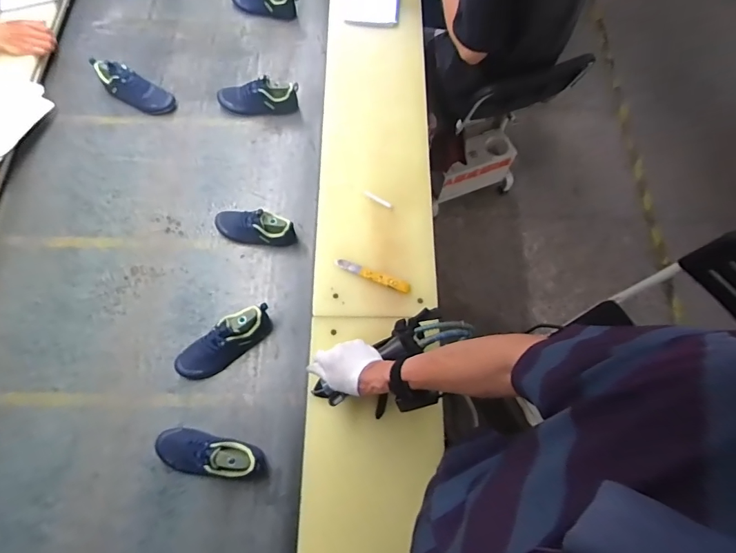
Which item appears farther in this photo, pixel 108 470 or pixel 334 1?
pixel 334 1

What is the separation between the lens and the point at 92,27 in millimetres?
1202

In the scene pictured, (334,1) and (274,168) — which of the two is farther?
(334,1)

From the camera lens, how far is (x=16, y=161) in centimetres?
102.1

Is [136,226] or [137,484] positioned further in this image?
[136,226]

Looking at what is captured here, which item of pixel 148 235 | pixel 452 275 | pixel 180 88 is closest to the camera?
pixel 148 235

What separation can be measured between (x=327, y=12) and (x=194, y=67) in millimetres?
428

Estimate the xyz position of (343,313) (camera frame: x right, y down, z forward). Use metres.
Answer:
(-0.053, 0.080, 0.877)

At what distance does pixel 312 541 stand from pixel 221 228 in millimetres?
679

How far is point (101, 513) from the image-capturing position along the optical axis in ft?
2.58

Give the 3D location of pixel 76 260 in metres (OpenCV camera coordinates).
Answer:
(-0.675, -0.037, 0.957)

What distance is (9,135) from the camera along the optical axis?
1.02 metres

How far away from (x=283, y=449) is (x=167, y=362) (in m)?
0.31

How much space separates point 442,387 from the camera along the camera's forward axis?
1.954 ft

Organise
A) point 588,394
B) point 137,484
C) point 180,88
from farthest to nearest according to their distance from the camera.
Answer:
point 180,88 → point 137,484 → point 588,394

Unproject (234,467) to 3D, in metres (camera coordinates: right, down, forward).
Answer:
(-0.245, 0.350, 0.755)

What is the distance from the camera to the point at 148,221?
997 millimetres

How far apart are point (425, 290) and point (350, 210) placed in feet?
0.84

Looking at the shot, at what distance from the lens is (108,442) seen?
82.3 centimetres

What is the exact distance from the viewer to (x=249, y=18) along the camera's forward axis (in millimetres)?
1270

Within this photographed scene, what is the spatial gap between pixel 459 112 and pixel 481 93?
124mm

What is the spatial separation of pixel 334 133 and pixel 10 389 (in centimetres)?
88.0

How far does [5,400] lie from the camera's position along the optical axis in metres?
0.84
